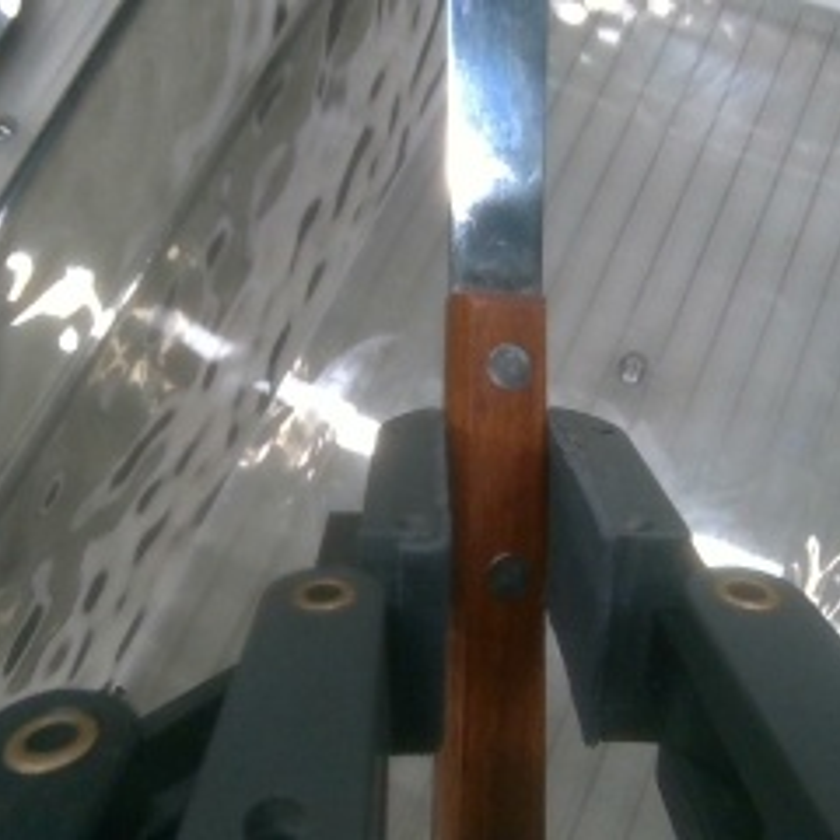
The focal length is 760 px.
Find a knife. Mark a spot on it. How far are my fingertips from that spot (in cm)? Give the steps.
Where the fingertips would meet: at (486, 464), depth: about 11.2 cm
Knife: at (495, 330), depth: about 8.5 cm
Ahead = object depth - fingertip depth = 8.5 - 11.2 = -2.7 cm
Right of the fingertips: about -0.1 cm
Down from the fingertips: about -1.6 cm
Straight-line distance = sqrt(ahead^2 + right^2 + down^2) = sqrt((-2.7)^2 + (-0.1)^2 + (-1.6)^2) = 3.1 cm
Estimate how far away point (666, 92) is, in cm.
20.7
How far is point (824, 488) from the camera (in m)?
0.175
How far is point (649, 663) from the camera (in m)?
0.069
